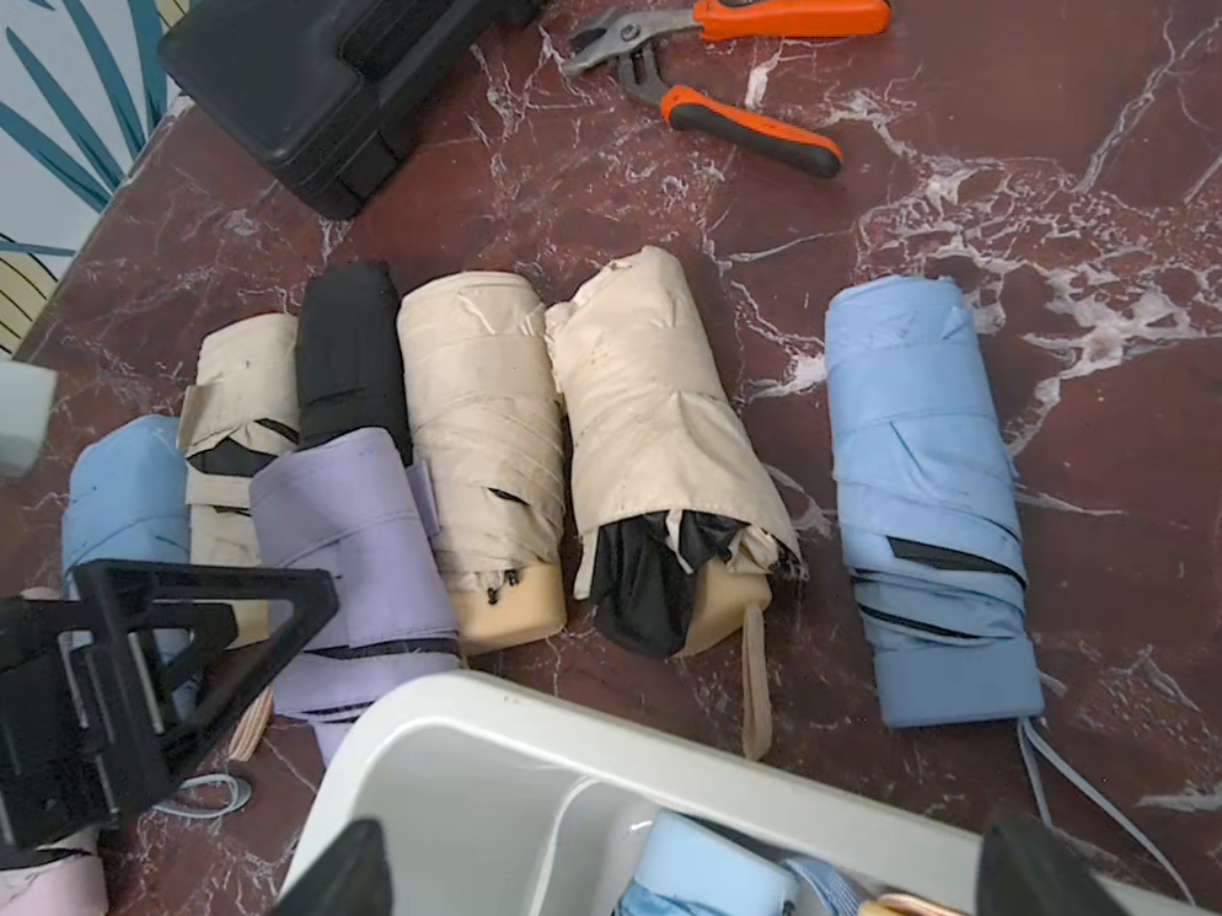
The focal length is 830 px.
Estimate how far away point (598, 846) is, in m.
0.30
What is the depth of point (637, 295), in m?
0.36
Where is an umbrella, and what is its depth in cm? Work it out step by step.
Position in the image: (482, 401)
Edges: (461, 274), (522, 642)
Span in the image = √((522 − 461)² + (642 − 274)²) = 373 px
Actual span ≈ 16.4 cm
Distance from the camera = focal length × actual span ÷ span in the image = 830 × 16.4 ÷ 373 = 36.5 cm
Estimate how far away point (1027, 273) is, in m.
0.36
